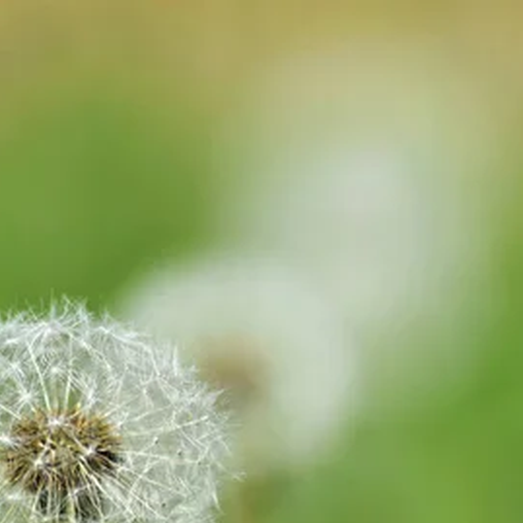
Estimate depth: the brown dandelion center at (63, 457).
A: 17.8 cm
B: 44.8 cm
C: 71.1 cm
D: 28.2 cm
-> D
The surface at (28, 506) — depth?
A: 294.8 cm
B: 134.7 cm
C: 61.5 cm
D: 28.1 cm
-> D
Under 20 cm from the camera, the surface at (0, 500)?
A: Yes
B: No
-> B
